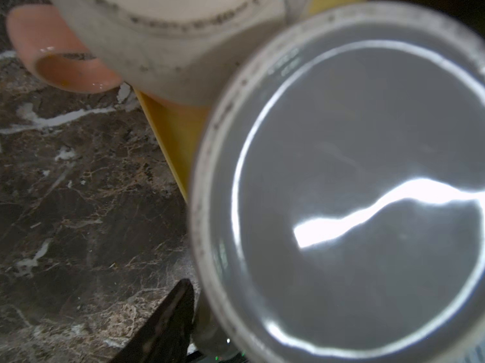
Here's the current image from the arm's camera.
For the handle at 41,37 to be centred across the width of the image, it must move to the right.
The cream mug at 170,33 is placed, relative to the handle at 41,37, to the right in this shot.
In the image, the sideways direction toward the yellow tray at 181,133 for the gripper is left.
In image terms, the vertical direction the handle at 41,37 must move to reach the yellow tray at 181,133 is down.
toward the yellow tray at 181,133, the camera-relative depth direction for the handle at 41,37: farther
